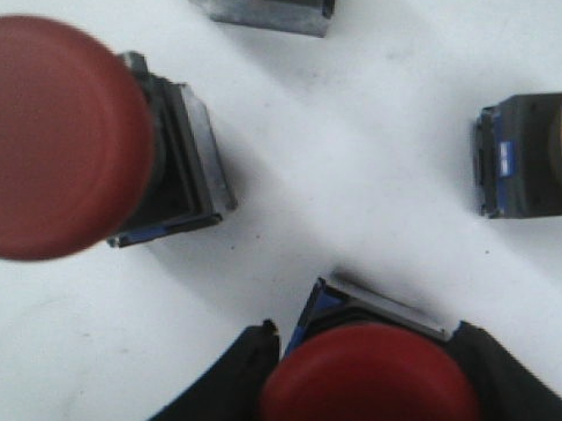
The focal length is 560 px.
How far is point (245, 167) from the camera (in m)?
0.161
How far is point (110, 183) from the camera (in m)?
0.085
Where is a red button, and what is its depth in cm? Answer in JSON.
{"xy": [72, 117], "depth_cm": 8.4}
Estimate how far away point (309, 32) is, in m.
0.157
